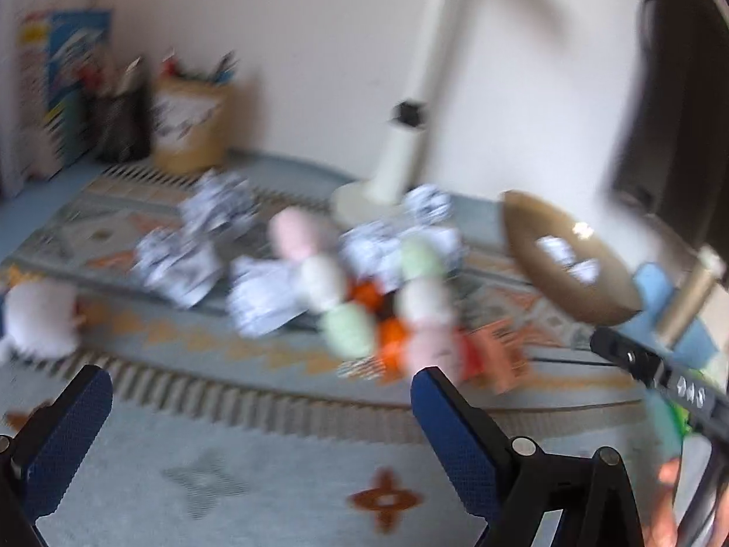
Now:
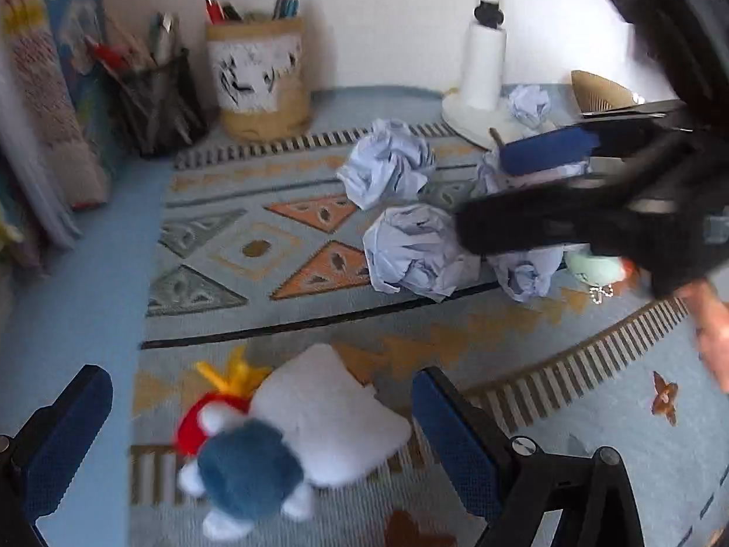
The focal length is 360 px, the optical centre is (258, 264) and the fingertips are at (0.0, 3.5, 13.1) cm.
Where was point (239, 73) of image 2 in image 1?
[166, 116]
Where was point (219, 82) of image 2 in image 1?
[154, 119]
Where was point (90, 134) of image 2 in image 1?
[58, 130]
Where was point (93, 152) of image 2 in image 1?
[52, 142]
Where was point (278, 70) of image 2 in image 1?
[194, 121]
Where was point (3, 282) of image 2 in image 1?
out of view
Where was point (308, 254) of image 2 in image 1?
[126, 248]
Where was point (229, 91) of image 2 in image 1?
[157, 127]
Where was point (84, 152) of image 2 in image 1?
[43, 139]
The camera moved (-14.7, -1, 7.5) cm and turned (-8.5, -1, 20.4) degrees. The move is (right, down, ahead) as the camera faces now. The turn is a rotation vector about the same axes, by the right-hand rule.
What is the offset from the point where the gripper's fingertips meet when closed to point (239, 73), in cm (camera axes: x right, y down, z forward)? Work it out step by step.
Same point in image 1: (166, 116)
Lens distortion: too large to triangulate
Depth by eye ≈ 28.5 cm
Right of the camera ≈ -1.7 cm
Down from the camera ≈ -16.8 cm
Offset = (right, down, depth) − fingertips = (-1.7, -16.8, 28.5) − (0.0, 3.5, 13.1) = (-1.7, -20.3, 15.4) cm
Between the fingers? no
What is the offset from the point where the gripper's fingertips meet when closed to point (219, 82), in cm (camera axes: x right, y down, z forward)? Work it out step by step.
Same point in image 1: (154, 119)
Lens distortion: too large to triangulate
Depth by eye ≈ 30.0 cm
Right of the camera ≈ -3.6 cm
Down from the camera ≈ -16.8 cm
Offset = (right, down, depth) − fingertips = (-3.6, -16.8, 30.0) − (0.0, 3.5, 13.1) = (-3.6, -20.3, 16.9) cm
Between the fingers? no
